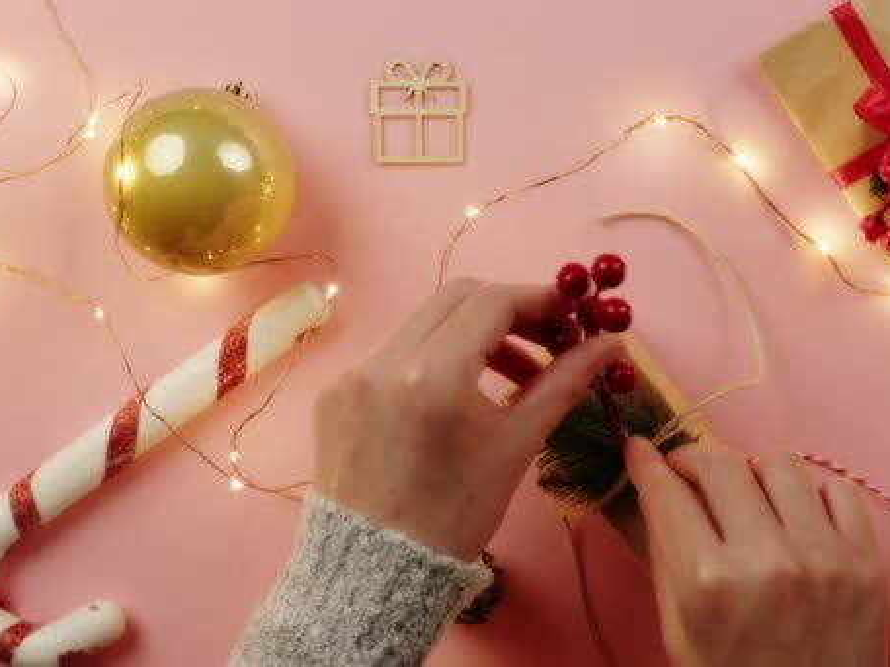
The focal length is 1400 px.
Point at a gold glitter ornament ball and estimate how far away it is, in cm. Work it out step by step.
Location: (200, 182)
Endpoints: (112, 143), (287, 219)
Apparent span = √((287 - 112)² + (219 - 143)²) = 191 px
Real span ≈ 7.8 cm
Depth = focal length × real span / apparent span = 1400 × 7.8 / 191 = 57.2 cm
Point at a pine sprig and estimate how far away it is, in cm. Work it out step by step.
Location: (600, 445)
Endpoints: (543, 488), (662, 398)
Apparent span = √((662 - 543)² + (488 - 398)²) = 149 px
Real span ≈ 5.8 cm
Depth = focal length × real span / apparent span = 1400 × 5.8 / 149 = 54.5 cm
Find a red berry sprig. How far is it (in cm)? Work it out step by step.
Location: (594, 324)
Endpoints: (582, 266), (621, 437)
Apparent span = √((621 - 582)² + (437 - 266)²) = 175 px
Real span ≈ 6.7 cm
Depth = focal length × real span / apparent span = 1400 × 6.7 / 175 = 53.6 cm
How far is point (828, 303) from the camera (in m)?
0.63
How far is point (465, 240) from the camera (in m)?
0.63
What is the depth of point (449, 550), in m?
0.49
